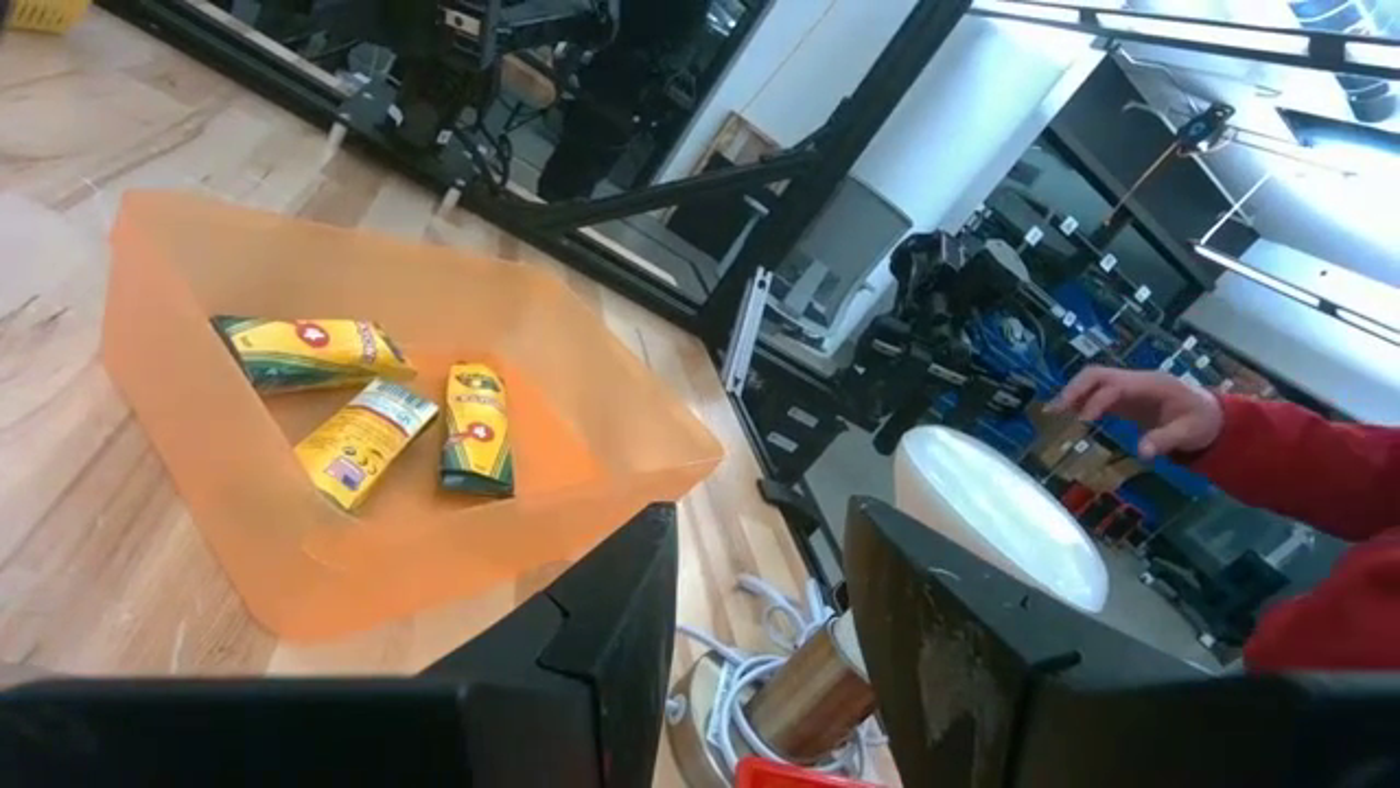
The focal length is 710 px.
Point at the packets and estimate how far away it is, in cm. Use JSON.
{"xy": [386, 406], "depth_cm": 34.0}
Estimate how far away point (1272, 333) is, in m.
4.31
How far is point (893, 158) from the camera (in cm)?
389.3
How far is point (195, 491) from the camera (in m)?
0.26
